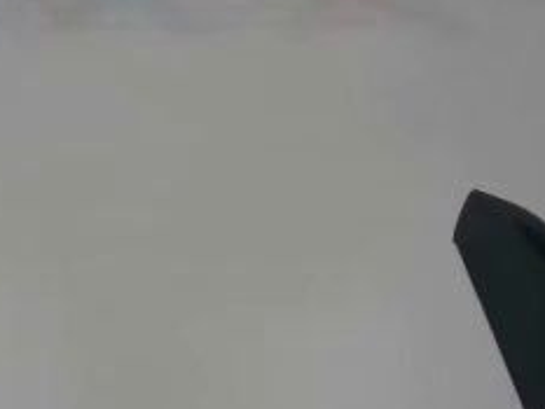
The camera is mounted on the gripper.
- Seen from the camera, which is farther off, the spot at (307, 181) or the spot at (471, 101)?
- the spot at (471, 101)
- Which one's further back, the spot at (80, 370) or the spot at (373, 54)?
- the spot at (373, 54)
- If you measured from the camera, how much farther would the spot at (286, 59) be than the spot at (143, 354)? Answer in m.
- 0.177 m
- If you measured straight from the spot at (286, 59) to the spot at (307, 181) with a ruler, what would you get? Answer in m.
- 0.111 m
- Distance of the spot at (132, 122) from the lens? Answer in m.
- 0.386 m
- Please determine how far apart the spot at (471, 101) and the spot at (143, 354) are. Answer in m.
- 0.250 m
